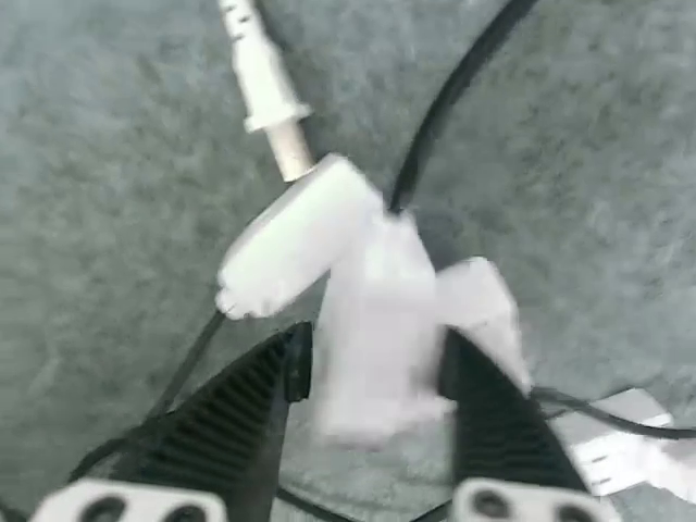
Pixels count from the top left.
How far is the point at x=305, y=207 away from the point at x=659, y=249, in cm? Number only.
13.7
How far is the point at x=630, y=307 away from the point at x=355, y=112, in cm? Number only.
13.0
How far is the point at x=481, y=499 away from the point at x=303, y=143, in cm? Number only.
11.2
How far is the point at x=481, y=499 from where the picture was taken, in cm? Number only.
7.4
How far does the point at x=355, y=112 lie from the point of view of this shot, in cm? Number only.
15.1
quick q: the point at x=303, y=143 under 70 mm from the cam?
no
